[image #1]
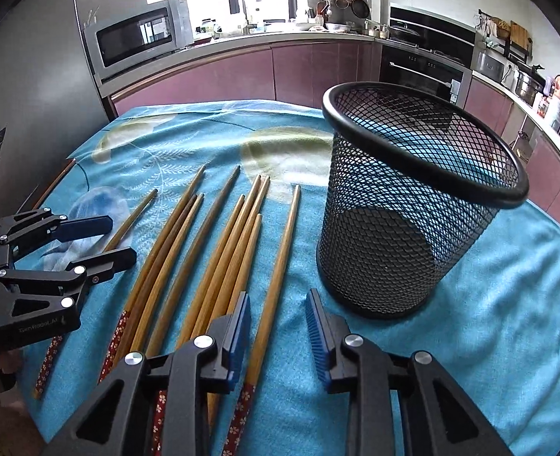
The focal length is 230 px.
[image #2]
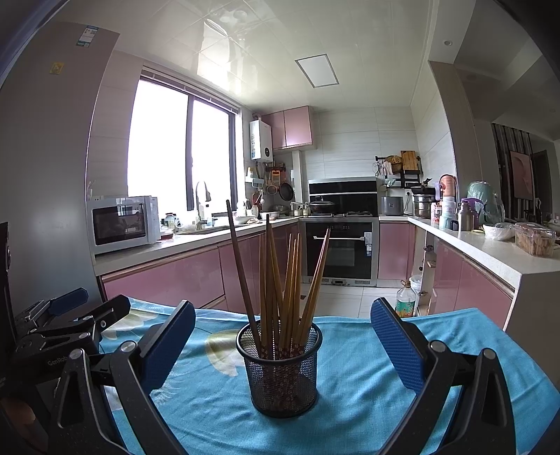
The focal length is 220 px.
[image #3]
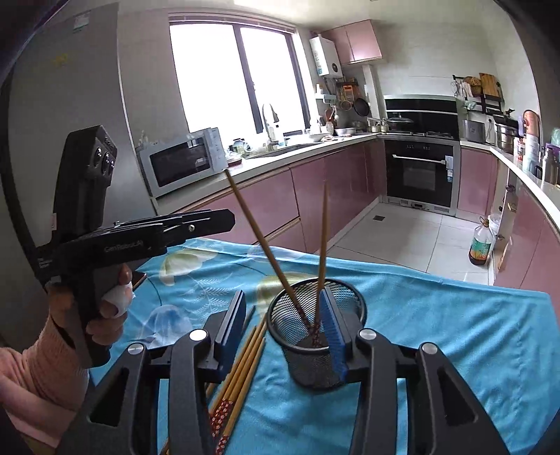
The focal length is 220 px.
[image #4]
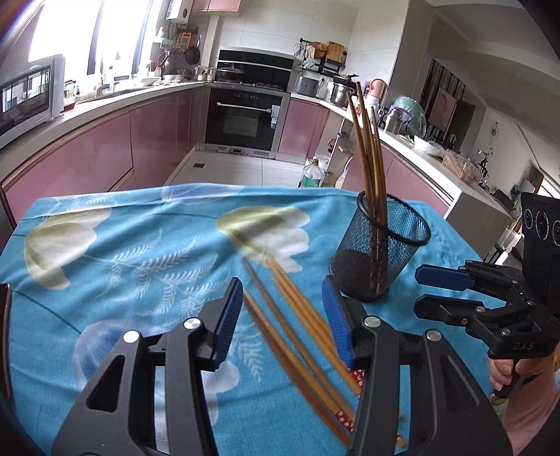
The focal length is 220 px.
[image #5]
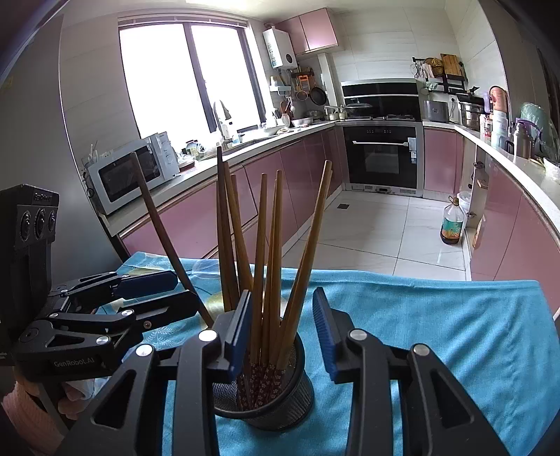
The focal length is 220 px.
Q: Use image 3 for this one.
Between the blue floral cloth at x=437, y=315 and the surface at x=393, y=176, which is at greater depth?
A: The surface at x=393, y=176.
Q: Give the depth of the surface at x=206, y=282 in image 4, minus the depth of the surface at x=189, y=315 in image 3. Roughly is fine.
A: -13 cm.
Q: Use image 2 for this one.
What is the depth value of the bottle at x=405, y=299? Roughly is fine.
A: 144 cm.
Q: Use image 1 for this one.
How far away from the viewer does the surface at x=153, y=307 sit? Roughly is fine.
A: 12 cm.
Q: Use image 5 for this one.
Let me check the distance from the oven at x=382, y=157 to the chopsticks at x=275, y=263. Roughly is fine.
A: 219 cm.
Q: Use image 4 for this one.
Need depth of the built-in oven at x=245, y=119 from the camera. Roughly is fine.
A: 206 cm.
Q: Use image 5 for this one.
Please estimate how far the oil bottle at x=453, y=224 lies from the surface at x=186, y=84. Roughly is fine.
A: 231 cm.
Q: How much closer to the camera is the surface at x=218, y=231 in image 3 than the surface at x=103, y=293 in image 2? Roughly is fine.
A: 41 cm.
